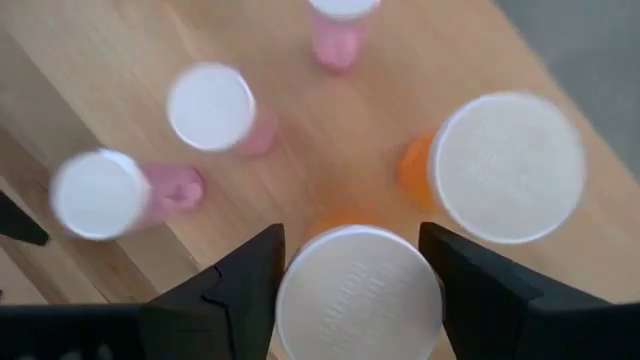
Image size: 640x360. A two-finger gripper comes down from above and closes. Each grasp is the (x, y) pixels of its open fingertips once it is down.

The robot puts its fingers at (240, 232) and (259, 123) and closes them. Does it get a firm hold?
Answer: No

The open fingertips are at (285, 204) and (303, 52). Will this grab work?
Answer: No

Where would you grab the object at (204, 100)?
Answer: [[207, 176], [268, 70]]

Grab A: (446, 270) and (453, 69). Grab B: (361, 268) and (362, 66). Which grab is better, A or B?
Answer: A

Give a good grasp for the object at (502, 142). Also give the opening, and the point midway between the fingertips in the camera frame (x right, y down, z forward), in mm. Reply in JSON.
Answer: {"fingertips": [[463, 257], [464, 83]], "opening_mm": 67, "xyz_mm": [53, -4, 124]}

